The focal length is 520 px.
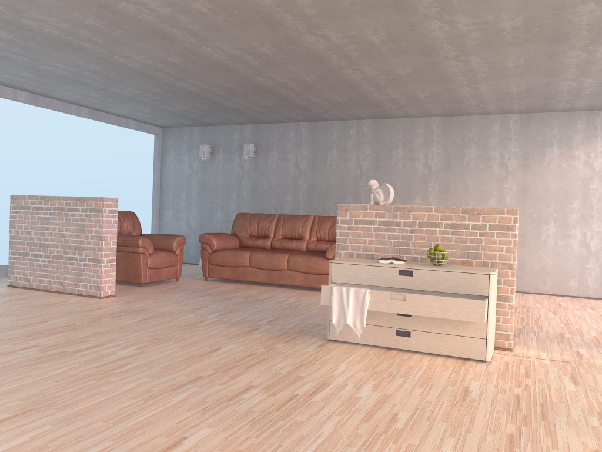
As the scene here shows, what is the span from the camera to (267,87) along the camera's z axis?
629cm

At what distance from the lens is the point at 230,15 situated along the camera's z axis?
403 centimetres

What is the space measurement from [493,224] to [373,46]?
75.6 inches

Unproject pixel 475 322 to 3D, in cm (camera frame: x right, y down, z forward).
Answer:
(118, 65, 352)

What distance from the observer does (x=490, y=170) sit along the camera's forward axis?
24.1 ft

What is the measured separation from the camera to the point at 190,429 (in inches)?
88.5

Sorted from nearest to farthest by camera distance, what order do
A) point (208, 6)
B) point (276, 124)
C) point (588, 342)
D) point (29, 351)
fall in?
1. point (29, 351)
2. point (208, 6)
3. point (588, 342)
4. point (276, 124)

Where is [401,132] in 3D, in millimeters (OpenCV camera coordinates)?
(1518, -1412, 7848)

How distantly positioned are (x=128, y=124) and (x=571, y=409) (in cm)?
797

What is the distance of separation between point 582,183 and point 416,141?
229 cm

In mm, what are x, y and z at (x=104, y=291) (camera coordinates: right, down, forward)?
(-2061, 689, 5480)

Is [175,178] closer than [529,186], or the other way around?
[529,186]

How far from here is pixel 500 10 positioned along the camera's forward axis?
3745mm

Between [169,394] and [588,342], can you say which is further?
[588,342]

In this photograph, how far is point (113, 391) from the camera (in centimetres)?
269

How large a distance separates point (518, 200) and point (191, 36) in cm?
494

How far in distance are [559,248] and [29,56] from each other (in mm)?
6785

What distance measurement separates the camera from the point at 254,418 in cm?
240

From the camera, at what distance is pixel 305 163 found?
27.8 ft

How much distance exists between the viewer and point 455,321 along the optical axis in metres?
3.57

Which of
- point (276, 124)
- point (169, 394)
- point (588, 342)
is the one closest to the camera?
point (169, 394)

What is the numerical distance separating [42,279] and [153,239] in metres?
1.60

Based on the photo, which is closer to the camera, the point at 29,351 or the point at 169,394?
the point at 169,394
